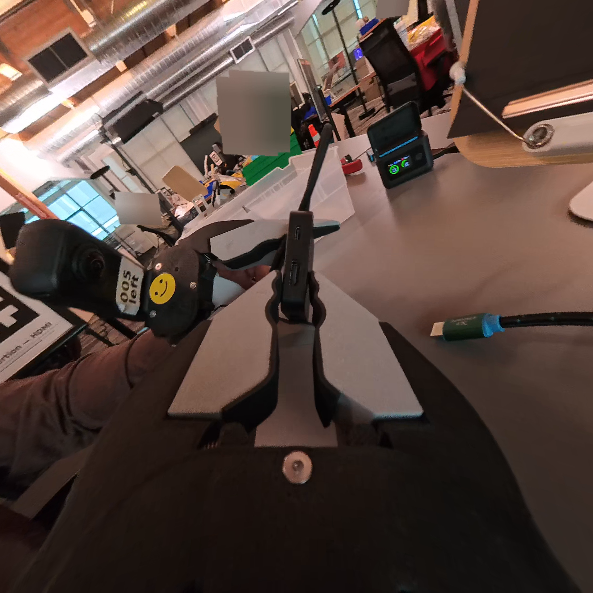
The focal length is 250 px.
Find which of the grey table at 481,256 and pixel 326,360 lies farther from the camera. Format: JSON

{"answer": "grey table at 481,256"}

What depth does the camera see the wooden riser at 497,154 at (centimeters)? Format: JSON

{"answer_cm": 17.0}

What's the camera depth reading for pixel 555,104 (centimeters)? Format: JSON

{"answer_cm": 13.1}

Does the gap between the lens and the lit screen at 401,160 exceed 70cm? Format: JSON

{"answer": false}

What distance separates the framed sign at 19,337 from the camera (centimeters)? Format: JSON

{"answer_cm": 58.6}

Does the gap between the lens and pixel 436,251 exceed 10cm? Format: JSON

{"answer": true}

